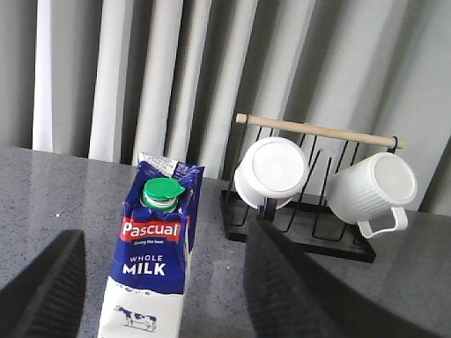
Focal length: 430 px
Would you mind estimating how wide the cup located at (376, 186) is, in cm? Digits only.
11.6
